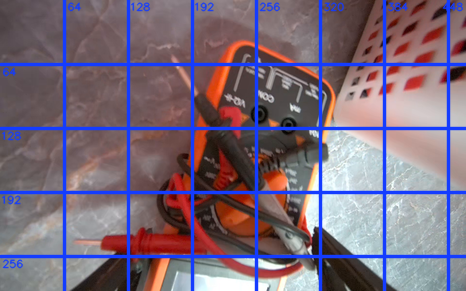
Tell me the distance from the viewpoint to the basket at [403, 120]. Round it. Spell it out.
eight centimetres
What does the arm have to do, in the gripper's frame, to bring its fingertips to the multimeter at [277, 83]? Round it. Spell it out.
right by two centimetres, up by eight centimetres, forward by three centimetres
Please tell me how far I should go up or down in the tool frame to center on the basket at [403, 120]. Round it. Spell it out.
up by six centimetres
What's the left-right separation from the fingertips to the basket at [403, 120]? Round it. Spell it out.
right by eight centimetres
